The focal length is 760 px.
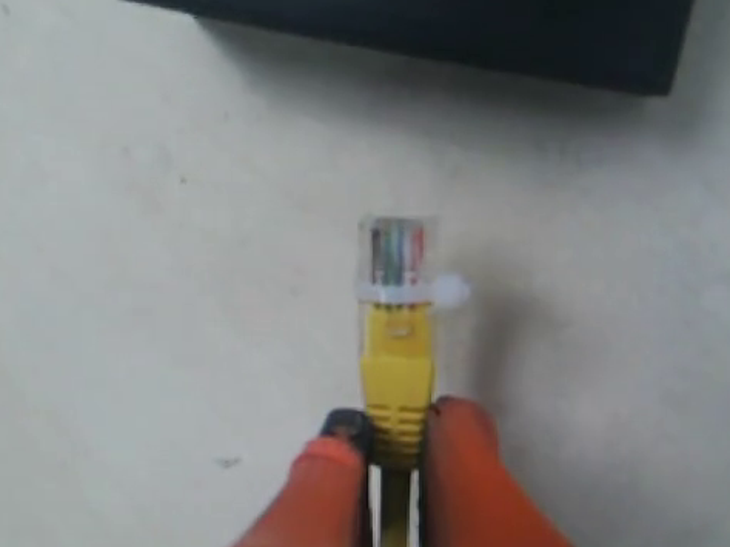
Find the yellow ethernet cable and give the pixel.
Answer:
[396, 338]

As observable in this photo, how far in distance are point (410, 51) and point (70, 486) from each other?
12.0 centimetres

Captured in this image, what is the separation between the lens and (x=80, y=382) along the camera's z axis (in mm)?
164

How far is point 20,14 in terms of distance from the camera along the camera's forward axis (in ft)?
0.493

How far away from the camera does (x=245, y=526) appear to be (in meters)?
0.160

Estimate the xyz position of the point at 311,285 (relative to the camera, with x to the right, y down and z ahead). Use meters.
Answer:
(-0.010, 0.002, 0.146)

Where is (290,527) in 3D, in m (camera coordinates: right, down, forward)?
(-0.008, 0.027, 0.082)

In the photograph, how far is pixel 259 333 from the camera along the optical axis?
0.151 meters

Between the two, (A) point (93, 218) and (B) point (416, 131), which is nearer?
(B) point (416, 131)

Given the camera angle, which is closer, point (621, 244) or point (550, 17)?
point (550, 17)

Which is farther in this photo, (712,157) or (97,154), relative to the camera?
(97,154)

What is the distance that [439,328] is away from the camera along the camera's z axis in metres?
0.141

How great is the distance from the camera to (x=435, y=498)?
0.294 feet

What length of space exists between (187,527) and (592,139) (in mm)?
114

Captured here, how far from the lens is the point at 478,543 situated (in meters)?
0.078

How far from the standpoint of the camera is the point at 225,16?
0.119 m

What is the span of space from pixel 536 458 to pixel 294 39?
0.290 ft

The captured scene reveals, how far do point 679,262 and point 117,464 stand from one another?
0.395ft
